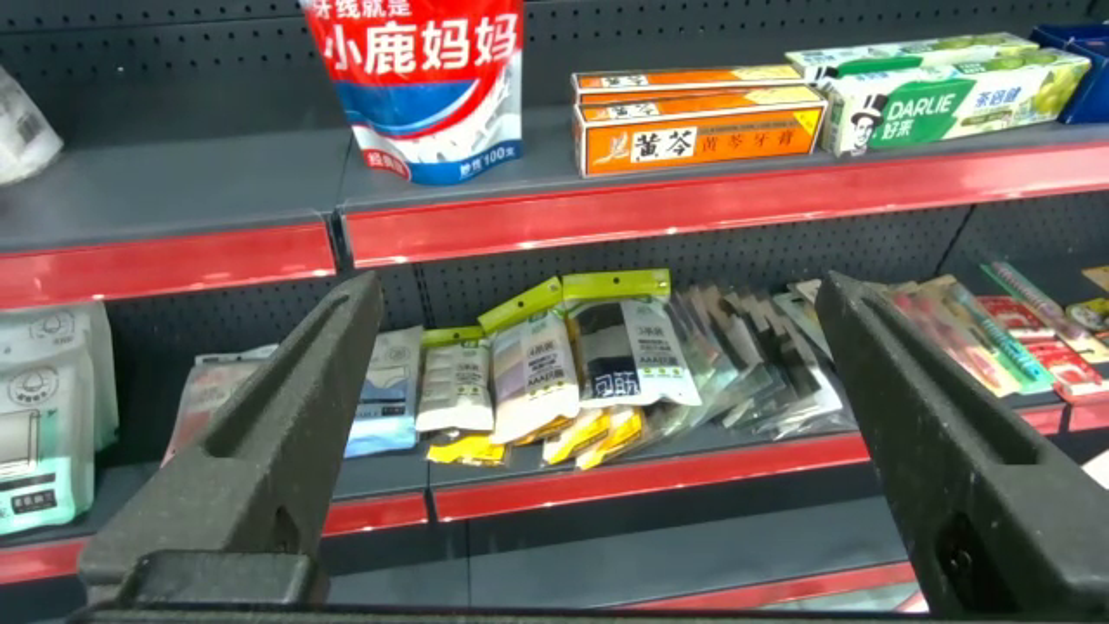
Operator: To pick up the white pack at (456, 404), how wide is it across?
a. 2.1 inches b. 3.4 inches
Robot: b
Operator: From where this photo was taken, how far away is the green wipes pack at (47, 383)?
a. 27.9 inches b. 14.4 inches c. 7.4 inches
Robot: a
